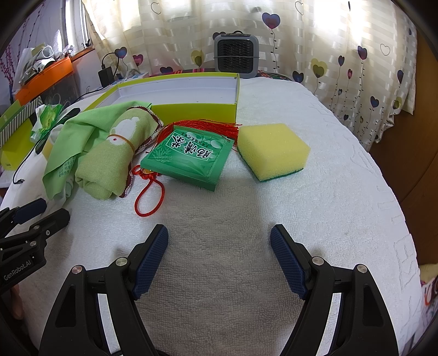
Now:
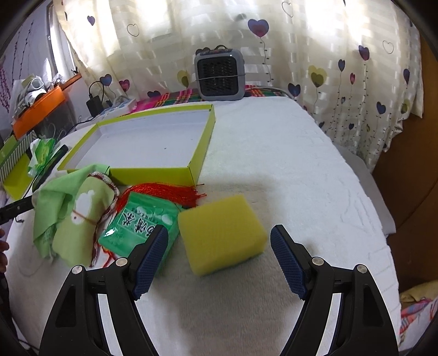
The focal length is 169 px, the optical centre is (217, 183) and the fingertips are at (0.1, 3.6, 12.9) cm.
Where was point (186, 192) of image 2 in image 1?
[228, 127]
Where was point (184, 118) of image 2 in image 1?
[210, 82]
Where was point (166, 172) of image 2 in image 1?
[212, 107]
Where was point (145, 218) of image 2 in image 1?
[195, 142]
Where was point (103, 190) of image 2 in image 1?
[147, 119]
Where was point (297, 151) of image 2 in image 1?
[310, 115]
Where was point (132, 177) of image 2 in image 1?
[171, 116]
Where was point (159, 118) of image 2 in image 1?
[184, 81]
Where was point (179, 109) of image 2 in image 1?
[204, 74]
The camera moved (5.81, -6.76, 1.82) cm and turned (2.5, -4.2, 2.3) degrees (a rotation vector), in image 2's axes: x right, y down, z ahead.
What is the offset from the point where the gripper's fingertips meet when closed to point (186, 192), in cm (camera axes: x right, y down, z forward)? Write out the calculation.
In image 1: (228, 127)
Lens distortion: small
With the camera's turn undone = (228, 127) rotated by (-2.5, 4.2, -2.3) degrees = (238, 134)
Parallax in y = 134 - 192 = -58 px
Pixels from centre = 134 - 183 = -49 px
Depth = (focal length · move down - pixels from centre · move ahead) / parallax = (169 · (-6.76) - (-49) · 1.82) / (-58) = (-1142.44 - (-89.18)) / (-58) = -1053.26 / (-58) = 18.2 cm
Right of the camera = (x - centre x) · depth / focal length = (186 - 217) · 18.2 / 169 = -3.3 cm
Down from the camera = (y - centre y) · depth / focal length = (192 - 183) · 18.2 / 169 = 1.0 cm
From the fingertips = (right, down, depth) - fingertips = (-3.3, 1.0, 18.2) - (0.1, 3.6, 12.9) = (-3.4, -2.6, 5.3) cm
Between the fingers? no
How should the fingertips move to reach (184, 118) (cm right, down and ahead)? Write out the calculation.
In image 1: (210, 82)
Lens distortion: noticeable, but triangulation still works here
With the camera's turn undone = (210, 82) rotated by (-2.5, 4.2, -2.3) degrees = (219, 92)
Parallax in x = 219 - 184 = 35 px
Pixels from centre = 219 - 217 = 2 px
Depth = (focal length · move right - pixels from centre · move ahead) / parallax = (169 · 5.81 - 2 · 1.82) / 35 = (981.89 - 3.64) / 35 = 978.25 / 35 = 27.9 cm
Right of the camera ≈ -5.9 cm
Down from the camera ≈ -11.4 cm
From the fingertips = (right, down, depth) - fingertips = (-5.9, -11.4, 27.9) - (0.1, 3.6, 12.9) = (-6.0, -15.0, 15.0) cm
Between the fingers? no
